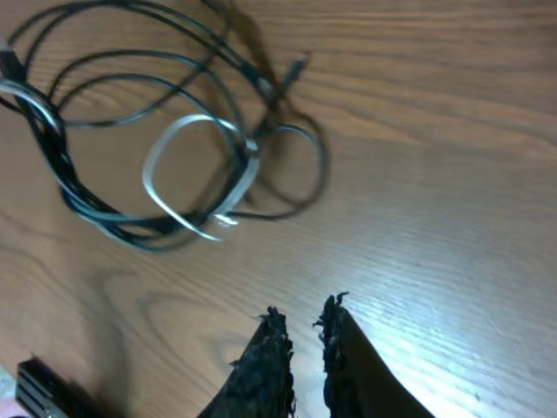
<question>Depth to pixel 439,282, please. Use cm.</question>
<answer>25.4</answer>
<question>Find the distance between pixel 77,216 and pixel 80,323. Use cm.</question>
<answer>14.2</answer>
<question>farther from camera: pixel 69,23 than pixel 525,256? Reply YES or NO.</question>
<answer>YES</answer>
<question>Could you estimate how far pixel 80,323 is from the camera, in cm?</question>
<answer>50.8</answer>
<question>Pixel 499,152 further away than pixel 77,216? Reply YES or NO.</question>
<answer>NO</answer>
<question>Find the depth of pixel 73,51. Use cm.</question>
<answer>49.6</answer>
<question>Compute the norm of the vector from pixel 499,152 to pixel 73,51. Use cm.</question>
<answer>51.3</answer>
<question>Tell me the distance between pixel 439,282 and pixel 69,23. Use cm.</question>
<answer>54.4</answer>
